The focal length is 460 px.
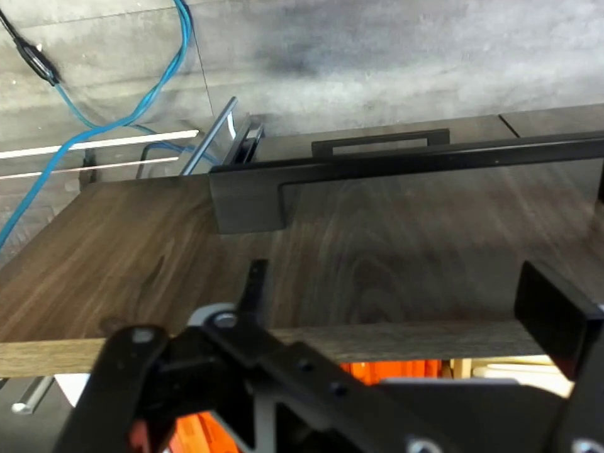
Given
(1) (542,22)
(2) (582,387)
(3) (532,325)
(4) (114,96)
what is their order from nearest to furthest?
(2) (582,387) → (3) (532,325) → (1) (542,22) → (4) (114,96)

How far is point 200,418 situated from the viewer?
0.275 metres

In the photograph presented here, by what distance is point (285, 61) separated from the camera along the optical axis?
90.0 centimetres

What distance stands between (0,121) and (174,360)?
1.127m

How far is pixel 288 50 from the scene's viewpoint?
0.889 m

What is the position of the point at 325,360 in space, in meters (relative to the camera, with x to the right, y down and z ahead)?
(0.005, 0.027, 0.093)

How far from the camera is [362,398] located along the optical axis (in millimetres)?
81

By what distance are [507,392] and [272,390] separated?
0.047 meters

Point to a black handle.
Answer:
(441,157)

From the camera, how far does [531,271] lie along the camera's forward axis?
0.151 m

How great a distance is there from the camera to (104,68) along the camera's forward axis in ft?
3.070

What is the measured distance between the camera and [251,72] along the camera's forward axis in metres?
0.915

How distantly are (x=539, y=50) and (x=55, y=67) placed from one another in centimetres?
94.5

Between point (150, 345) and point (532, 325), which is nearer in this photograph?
point (150, 345)

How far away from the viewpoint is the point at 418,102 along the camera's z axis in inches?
36.29

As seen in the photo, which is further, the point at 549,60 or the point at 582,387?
the point at 549,60

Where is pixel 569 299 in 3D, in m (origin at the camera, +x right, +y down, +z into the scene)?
(0.075, 0.021, 0.129)

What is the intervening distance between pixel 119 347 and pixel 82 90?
1.001m
